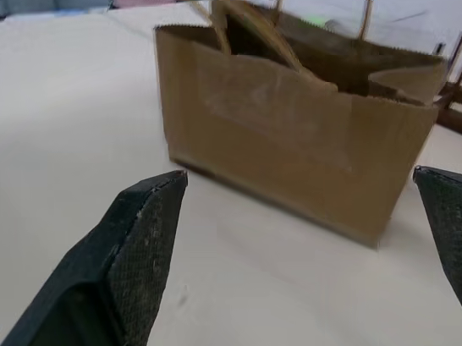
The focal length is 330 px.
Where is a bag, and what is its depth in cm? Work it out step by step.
Location: (327, 153)
Opposite edges: (158, 70), (414, 160)
Span in the image = √((414 − 158)² + (160 − 70)²) = 271 px
True span ≈ 19.8 cm
Depth = focal length × true span / span in the image = 330 × 19.8 / 271 = 24.1 cm
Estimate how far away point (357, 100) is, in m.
0.202
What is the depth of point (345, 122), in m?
0.212
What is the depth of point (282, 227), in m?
0.260
